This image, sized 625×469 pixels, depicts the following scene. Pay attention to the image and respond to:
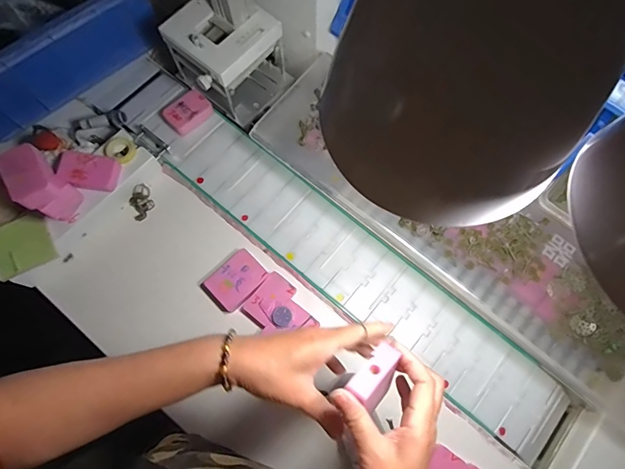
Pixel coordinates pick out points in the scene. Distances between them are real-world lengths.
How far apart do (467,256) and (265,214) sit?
0.994ft

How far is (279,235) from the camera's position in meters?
0.607

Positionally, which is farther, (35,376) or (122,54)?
(122,54)

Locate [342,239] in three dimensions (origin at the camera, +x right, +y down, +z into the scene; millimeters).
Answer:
(47, 8, 608)

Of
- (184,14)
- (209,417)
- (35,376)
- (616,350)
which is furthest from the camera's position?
(184,14)

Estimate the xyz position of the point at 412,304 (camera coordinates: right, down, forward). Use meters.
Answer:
(0.148, 0.104, 0.574)

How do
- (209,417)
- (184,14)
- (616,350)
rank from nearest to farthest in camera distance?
(616,350) < (209,417) < (184,14)

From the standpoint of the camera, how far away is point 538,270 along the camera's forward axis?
48.4cm

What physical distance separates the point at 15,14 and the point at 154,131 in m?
0.231

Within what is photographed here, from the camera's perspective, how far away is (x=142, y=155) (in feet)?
2.000

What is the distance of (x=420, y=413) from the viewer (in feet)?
1.038

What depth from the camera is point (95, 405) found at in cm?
32.5

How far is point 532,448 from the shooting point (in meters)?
0.523

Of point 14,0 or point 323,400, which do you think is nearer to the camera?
point 323,400

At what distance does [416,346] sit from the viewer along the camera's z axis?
55.4 centimetres

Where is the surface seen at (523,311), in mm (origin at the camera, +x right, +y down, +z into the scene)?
(314, 115, 571)

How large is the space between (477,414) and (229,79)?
1.923ft

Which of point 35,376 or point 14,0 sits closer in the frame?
point 35,376

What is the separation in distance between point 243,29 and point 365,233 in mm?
346

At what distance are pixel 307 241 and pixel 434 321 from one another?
0.220 meters

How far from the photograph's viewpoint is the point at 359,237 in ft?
1.996

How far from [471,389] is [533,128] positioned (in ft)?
1.541

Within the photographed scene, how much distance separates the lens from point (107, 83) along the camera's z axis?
703mm
